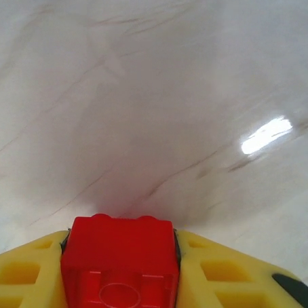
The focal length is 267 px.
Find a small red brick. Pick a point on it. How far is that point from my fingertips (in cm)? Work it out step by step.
Where the fingertips would meet: at (120, 246), depth ≈ 9.3 cm
Small red brick: at (119, 260), depth ≈ 7.2 cm
Forward = object depth - fingertip depth = 7.2 - 9.3 = -2.1 cm
Right of the fingertips ≈ -0.1 cm
Down from the fingertips ≈ -0.4 cm
Total distance = √(forward² + right² + down²) = √((-2.1)² + (-0.1)² + (-0.4)²) = 2.1 cm
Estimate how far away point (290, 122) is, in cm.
7.9
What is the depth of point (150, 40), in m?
0.077
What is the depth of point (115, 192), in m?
0.100
